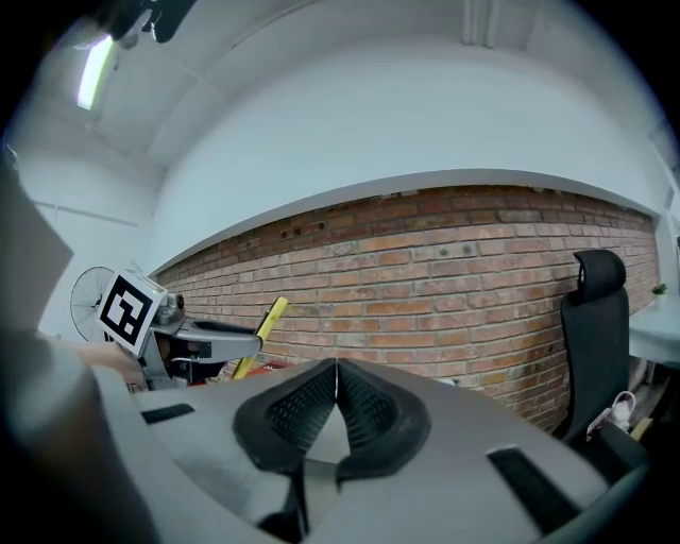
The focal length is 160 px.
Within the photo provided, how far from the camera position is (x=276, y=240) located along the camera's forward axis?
697mm

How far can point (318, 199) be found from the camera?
520 millimetres

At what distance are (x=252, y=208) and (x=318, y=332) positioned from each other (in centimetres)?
56.8

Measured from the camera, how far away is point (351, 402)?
8.4cm

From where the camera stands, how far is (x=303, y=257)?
0.645 metres

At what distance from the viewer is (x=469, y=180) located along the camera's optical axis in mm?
391

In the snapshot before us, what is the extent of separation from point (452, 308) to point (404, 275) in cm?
19.4

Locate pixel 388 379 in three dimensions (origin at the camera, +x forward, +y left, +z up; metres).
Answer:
(0.073, -0.025, -0.055)

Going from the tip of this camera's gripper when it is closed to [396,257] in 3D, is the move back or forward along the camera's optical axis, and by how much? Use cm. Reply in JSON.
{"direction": "forward", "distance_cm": 42.2}

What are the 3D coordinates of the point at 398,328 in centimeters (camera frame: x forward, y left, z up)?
(51.0, -19.7, -18.6)

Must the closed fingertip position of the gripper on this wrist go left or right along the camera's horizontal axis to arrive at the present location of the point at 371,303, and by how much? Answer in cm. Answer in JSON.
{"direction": "right", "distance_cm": 11.3}

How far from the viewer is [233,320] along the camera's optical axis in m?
0.769

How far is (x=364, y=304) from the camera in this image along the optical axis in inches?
21.77

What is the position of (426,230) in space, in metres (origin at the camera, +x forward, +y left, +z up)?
(0.499, -0.292, 0.149)

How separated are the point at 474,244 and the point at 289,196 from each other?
0.661m

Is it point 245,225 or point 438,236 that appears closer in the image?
point 438,236

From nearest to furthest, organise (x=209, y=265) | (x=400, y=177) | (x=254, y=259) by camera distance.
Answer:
1. (x=400, y=177)
2. (x=254, y=259)
3. (x=209, y=265)

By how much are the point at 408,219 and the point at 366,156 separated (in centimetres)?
25.4

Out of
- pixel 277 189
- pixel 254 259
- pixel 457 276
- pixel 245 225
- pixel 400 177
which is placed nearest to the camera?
pixel 400 177

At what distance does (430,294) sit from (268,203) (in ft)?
2.202

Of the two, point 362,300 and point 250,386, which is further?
point 362,300

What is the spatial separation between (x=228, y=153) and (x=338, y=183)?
2.668 ft

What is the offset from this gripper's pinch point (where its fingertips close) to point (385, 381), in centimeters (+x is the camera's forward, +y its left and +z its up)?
(-3.6, -2.9, -0.2)

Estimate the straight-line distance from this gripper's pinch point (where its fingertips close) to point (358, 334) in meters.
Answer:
0.480

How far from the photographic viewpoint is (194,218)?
772mm

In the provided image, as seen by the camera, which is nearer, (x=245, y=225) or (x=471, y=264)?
(x=471, y=264)

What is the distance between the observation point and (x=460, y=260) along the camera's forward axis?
456 mm
